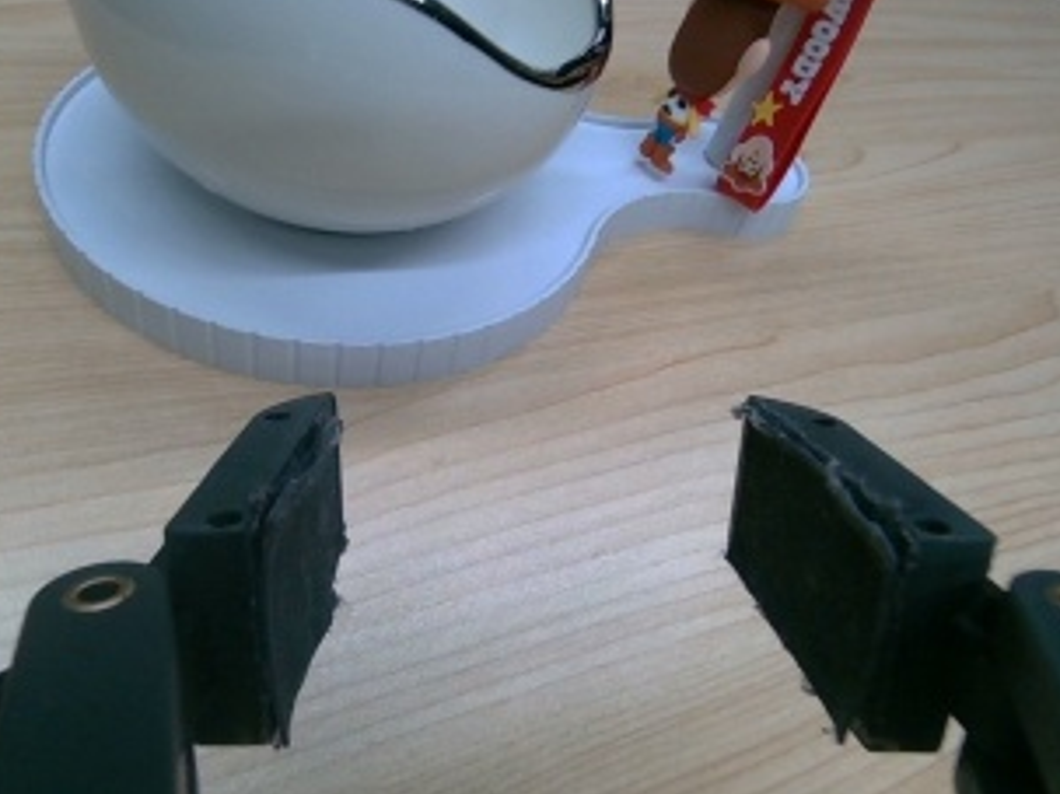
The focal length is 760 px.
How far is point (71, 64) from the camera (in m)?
0.26
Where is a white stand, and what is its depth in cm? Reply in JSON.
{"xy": [292, 306], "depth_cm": 19.1}
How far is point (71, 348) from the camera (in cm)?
18.7
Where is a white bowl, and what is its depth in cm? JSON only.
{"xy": [355, 106], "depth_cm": 15.4}
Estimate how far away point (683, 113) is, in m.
0.24
